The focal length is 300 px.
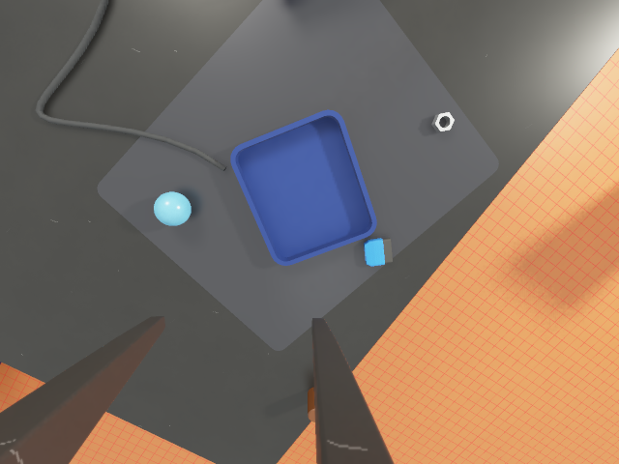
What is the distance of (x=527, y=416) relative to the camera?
4.129 ft

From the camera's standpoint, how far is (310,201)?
368mm

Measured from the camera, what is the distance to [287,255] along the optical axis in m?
0.386

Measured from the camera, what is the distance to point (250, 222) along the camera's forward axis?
0.377m

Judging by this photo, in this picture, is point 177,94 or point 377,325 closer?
point 177,94

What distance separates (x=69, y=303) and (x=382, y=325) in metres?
0.427

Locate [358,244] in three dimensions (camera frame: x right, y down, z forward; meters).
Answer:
(0.063, 0.016, 0.386)

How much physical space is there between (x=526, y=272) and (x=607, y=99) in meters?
0.607

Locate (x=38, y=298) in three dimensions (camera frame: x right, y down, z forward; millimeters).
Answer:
(-362, 88, 398)

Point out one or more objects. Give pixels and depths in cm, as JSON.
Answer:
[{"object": "nut", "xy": [448, 122], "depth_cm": 34.6}, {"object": "tray", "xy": [305, 188], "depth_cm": 36.4}, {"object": "plug", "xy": [378, 251], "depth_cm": 38.0}, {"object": "ball", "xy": [172, 209], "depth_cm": 33.2}]

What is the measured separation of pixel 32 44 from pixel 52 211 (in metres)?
0.184

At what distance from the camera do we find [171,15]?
1.047 feet

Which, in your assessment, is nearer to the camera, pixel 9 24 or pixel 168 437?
pixel 9 24

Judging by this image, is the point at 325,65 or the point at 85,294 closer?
the point at 325,65

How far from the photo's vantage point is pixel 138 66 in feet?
1.085

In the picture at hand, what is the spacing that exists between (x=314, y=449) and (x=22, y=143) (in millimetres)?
1440

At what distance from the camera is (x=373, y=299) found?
40.7 centimetres

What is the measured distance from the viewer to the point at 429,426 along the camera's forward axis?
4.146 feet
